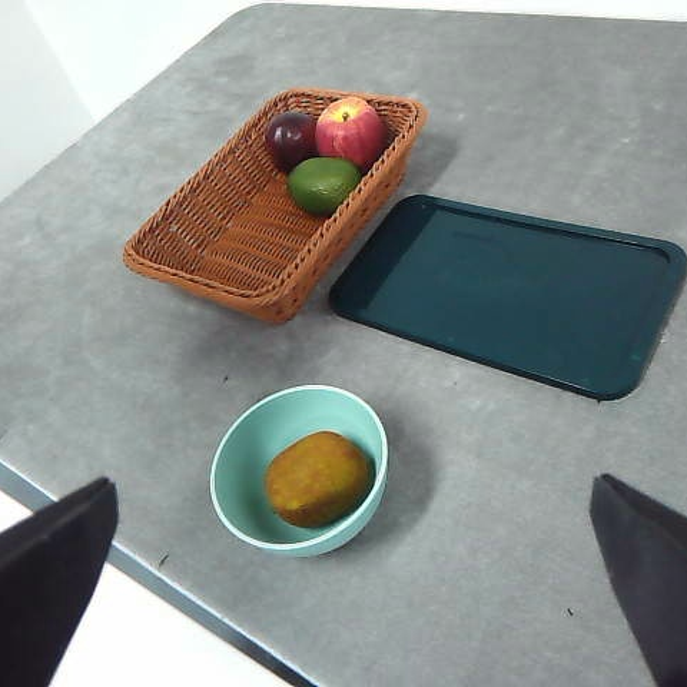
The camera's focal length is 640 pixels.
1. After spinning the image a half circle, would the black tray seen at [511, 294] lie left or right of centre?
left
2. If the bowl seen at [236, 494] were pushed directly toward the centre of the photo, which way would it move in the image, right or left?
right
